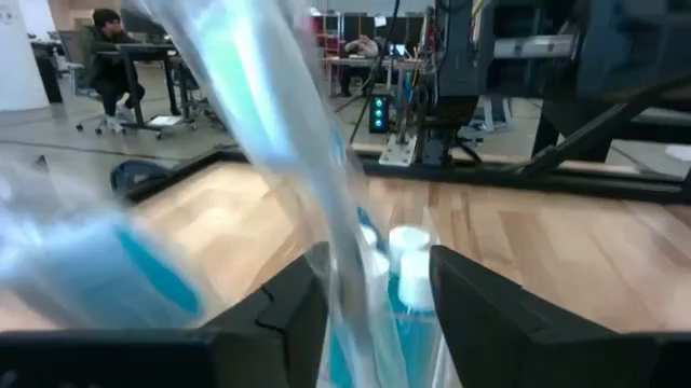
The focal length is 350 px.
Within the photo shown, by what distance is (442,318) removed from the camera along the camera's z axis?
0.094 metres

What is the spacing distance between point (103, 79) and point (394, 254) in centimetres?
403.7

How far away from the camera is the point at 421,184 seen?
546mm

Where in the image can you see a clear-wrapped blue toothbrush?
[323,205]

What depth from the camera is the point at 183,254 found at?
359 millimetres

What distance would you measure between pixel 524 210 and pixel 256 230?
1.150 feet

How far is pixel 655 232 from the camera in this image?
41.8 centimetres

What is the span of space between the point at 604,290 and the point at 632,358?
34.6 centimetres

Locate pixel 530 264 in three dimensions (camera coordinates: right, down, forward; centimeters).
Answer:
(18.4, 6.8, 35.2)

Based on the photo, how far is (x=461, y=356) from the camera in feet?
0.273

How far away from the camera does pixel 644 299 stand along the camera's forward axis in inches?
11.93

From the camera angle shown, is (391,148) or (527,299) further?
(391,148)

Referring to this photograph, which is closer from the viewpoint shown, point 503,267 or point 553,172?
point 503,267

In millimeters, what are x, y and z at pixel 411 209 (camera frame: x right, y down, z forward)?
(84, 16, 465)

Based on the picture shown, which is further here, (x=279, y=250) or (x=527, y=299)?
(x=279, y=250)

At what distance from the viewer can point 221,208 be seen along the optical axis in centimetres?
46.1

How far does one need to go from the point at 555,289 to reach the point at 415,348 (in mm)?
214

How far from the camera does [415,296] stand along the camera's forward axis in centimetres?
16.8
